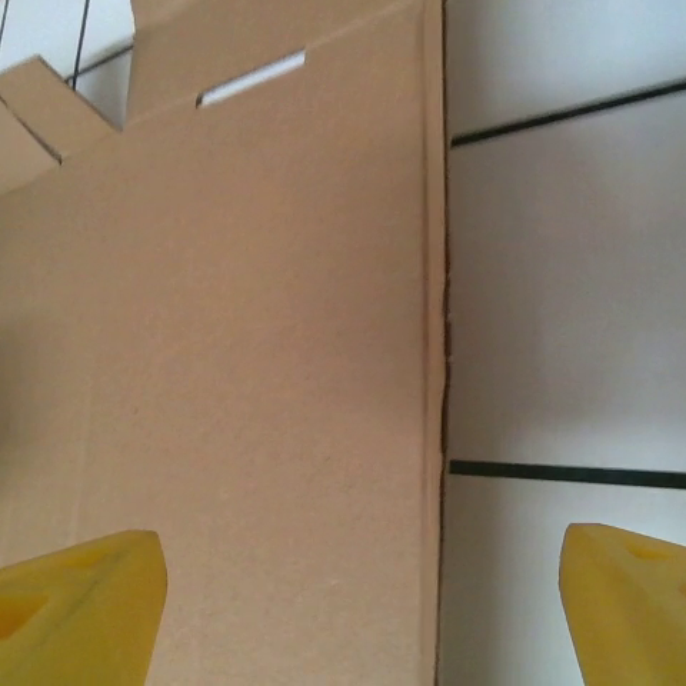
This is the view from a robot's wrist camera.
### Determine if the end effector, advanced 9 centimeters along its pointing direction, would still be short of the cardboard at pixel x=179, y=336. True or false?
True.

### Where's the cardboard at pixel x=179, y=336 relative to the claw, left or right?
left

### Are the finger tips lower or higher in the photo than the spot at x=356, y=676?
Higher.

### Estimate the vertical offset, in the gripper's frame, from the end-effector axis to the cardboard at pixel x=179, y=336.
2.5 centimeters down.

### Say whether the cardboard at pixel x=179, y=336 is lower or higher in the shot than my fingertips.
Higher.

